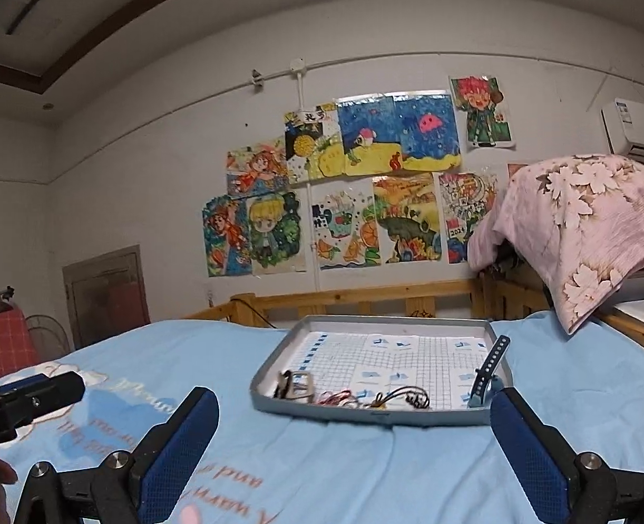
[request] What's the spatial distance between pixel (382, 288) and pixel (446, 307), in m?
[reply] It comes to 0.273 m.
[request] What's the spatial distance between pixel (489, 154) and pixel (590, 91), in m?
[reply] It comes to 0.763 m.
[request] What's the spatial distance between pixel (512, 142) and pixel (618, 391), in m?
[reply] It comes to 1.257 m.
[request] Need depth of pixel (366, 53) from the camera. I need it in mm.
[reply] Estimated at 1301 mm.
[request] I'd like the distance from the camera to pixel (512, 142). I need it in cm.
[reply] Its depth is about 117.1 cm.
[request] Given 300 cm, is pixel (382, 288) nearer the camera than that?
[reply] Yep.
